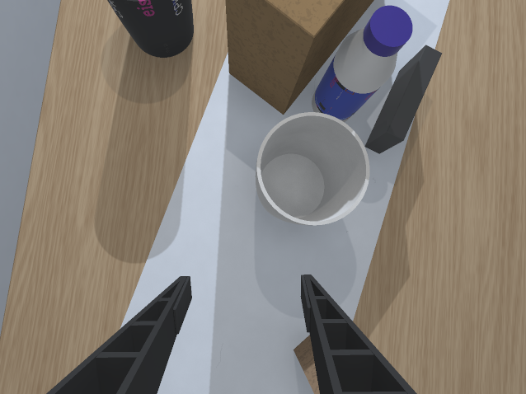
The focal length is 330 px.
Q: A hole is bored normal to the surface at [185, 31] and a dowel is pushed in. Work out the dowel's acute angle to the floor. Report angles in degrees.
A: 4
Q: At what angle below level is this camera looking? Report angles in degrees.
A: 83
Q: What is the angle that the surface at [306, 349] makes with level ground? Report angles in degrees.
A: 90
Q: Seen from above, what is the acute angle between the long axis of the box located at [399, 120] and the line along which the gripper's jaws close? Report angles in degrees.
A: 63
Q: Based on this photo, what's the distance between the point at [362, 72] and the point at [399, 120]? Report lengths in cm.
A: 8
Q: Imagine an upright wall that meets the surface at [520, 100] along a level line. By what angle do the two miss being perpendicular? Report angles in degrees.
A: 0
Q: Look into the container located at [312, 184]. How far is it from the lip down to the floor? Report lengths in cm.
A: 10
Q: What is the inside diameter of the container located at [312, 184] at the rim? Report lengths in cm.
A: 8
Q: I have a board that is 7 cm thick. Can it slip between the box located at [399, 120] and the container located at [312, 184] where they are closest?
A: No
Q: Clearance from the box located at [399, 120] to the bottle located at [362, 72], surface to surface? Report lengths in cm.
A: 3
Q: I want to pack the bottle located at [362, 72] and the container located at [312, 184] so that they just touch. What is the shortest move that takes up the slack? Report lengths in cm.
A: 4
